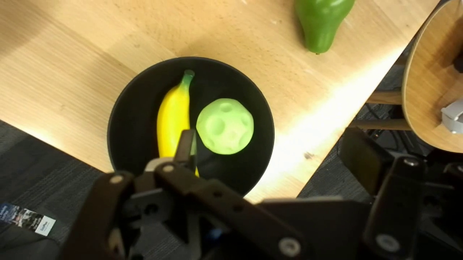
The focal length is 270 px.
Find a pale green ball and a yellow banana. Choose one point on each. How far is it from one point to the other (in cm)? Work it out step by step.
Pale green ball: at (226, 126), depth ≈ 28.1 cm
Yellow banana: at (172, 115), depth ≈ 29.5 cm
Offset across the image ≈ 6.2 cm
Depth offset = 29.5 - 28.1 = 1.4 cm
Distance = √(offset across the image² + depth offset²) = √(6.2² + 1.4²) = 6.4 cm
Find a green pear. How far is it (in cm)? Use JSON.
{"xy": [323, 21], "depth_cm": 29.9}
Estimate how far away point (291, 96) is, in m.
0.360
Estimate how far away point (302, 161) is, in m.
0.387
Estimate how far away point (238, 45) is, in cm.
32.9
